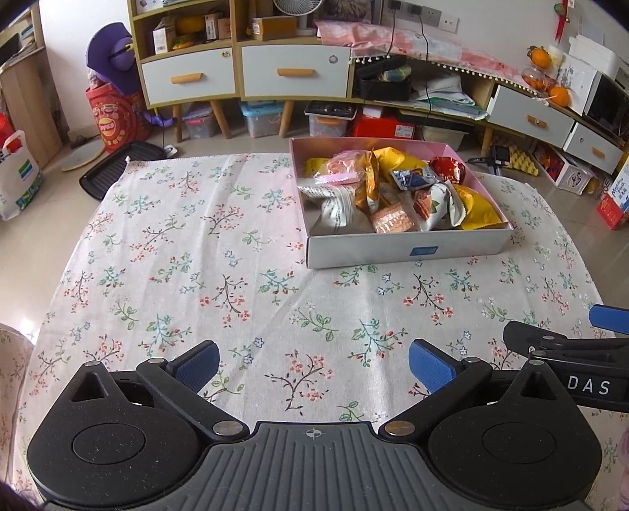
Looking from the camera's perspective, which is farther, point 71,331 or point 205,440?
point 71,331

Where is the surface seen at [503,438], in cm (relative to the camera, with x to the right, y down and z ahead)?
(4.2, 3.8, 4.8)

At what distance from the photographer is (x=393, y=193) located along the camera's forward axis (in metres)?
0.33

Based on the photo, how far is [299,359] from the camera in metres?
0.24

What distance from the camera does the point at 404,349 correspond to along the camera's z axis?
24.2 centimetres

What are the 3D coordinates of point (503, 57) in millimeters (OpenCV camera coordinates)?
(832, -943, 827)

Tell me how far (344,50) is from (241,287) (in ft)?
2.84

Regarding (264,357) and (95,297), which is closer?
(264,357)

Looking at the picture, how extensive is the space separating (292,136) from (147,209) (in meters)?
0.84

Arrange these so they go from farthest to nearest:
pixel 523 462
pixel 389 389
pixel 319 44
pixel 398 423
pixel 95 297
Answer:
pixel 319 44 → pixel 95 297 → pixel 389 389 → pixel 398 423 → pixel 523 462

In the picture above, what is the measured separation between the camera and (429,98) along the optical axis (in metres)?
0.84

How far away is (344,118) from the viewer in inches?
36.26

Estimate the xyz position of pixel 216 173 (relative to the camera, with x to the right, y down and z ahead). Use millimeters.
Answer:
(-141, -142, 388)

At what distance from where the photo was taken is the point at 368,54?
0.74 meters

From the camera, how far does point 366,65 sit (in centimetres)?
77.3

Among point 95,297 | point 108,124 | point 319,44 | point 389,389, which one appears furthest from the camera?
point 108,124

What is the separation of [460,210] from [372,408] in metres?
0.22

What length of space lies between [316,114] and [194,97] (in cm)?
45.2

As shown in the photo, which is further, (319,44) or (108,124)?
(108,124)

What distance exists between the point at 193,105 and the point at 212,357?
3.808ft

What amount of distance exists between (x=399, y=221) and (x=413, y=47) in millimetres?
851

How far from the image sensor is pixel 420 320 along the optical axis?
260mm

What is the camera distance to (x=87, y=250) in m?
0.30
